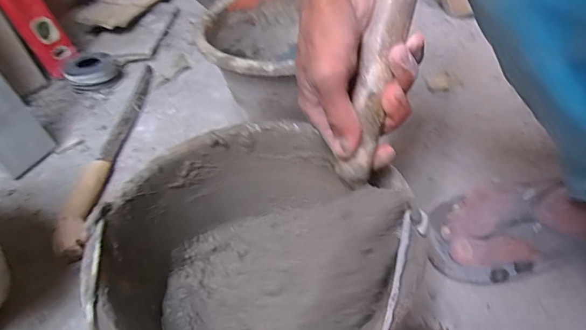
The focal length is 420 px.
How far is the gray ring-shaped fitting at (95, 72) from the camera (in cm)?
73.0
